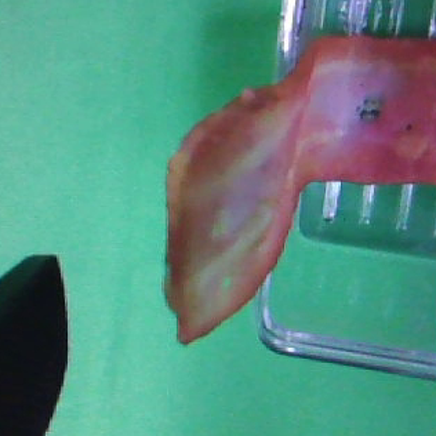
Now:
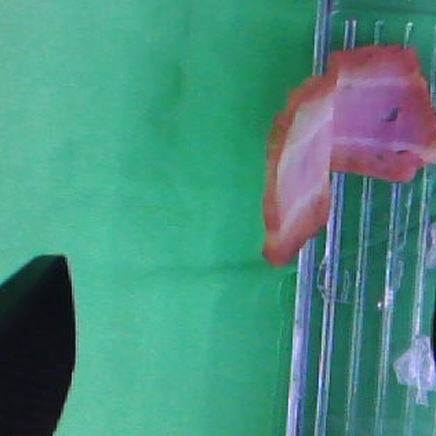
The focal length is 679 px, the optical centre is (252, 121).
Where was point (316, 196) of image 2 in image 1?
out of view
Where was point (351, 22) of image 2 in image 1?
out of view
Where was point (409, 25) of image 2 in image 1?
out of view
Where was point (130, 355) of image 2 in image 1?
[103, 90]
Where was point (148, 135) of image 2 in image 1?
out of view
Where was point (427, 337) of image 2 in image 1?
out of view
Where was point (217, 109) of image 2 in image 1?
out of view
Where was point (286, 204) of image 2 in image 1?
out of view
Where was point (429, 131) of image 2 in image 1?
out of view
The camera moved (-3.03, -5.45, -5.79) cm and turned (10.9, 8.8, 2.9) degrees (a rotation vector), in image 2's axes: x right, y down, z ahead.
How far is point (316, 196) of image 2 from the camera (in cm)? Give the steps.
Match in image 1: out of view, so can't triangulate
Depth by eye ≈ 18.4 cm
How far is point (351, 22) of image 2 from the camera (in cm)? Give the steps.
Match in image 1: out of view, so can't triangulate
Depth by eye ≈ 24.9 cm
